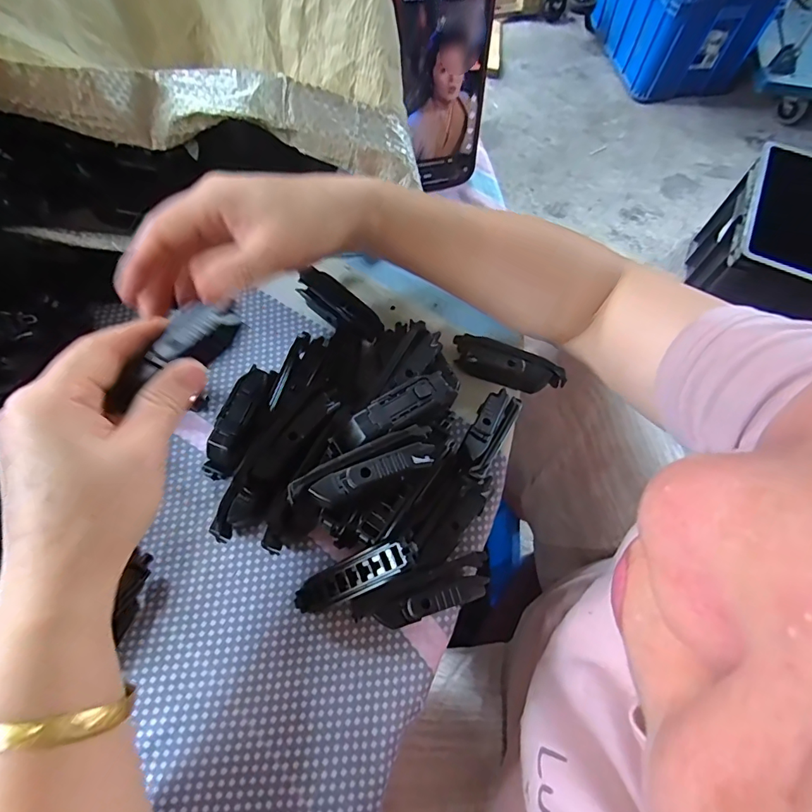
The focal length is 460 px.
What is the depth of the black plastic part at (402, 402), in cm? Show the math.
Opposite edges: (351, 431), (450, 384)
True size: about 6.1 cm
Size in the image = sqrt((450 - 351)^2 + (431 - 384)^2) = 110 px
Depth = focal length * true size / size in the image = 460 * 6.1 / 110 = 25.5 cm
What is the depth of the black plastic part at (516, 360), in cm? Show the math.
Opposite edges: (453, 342), (566, 380)
True size: about 8.4 cm
Size in the image = sqrt((566 - 453)^2 + (380 - 342)^2) = 119 px
Depth = focal length * true size / size in the image = 460 * 8.4 / 119 = 32.5 cm
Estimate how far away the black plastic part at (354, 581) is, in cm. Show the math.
Opposite edges: (294, 603), (412, 550)
True size: about 7.1 cm
Size in the image = sqrt((412 - 294)^2 + (603 - 550)^2) = 129 px
Depth = focal length * true size / size in the image = 460 * 7.1 / 129 = 25.3 cm
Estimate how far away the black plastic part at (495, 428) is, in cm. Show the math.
Opposite edges: (511, 395), (470, 472)
True size: about 5.5 cm
Size in the image = sqrt((511 - 470)^2 + (472 - 395)^2) = 87 px
Depth = focal length * true size / size in the image = 460 * 5.5 / 87 = 29.1 cm
